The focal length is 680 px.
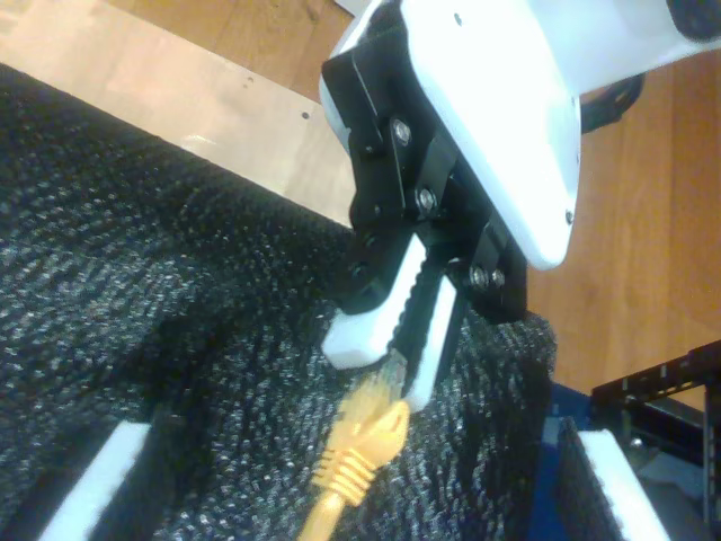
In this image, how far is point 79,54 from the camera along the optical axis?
0.615 metres

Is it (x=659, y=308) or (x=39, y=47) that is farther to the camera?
(x=659, y=308)

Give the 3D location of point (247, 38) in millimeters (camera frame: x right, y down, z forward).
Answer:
(-309, -582, 1753)

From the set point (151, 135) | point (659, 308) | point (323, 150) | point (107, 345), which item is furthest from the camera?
point (659, 308)

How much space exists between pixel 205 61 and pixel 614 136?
183.4cm

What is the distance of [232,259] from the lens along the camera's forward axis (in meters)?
0.484

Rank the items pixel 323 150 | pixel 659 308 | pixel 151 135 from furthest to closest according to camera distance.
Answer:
pixel 659 308
pixel 323 150
pixel 151 135

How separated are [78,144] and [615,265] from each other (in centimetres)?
180.7

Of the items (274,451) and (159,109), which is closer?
(274,451)

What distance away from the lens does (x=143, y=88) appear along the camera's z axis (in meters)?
0.627

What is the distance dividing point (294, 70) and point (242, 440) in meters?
1.479

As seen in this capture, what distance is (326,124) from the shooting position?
0.698 metres

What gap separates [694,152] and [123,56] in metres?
2.204

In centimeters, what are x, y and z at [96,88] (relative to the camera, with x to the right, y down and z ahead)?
(-24.0, -15.8, 60.8)

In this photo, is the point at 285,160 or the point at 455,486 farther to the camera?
the point at 285,160

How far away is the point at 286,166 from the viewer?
25.93 inches

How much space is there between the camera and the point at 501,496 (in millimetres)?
513

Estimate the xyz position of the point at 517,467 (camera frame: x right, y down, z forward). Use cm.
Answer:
(11.4, 15.2, 52.8)

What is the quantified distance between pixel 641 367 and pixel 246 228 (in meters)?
1.686

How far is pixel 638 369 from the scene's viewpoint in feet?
6.290

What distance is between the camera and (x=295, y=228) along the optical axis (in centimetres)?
51.5

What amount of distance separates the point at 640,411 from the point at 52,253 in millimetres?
497

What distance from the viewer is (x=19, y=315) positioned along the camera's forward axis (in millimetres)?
418
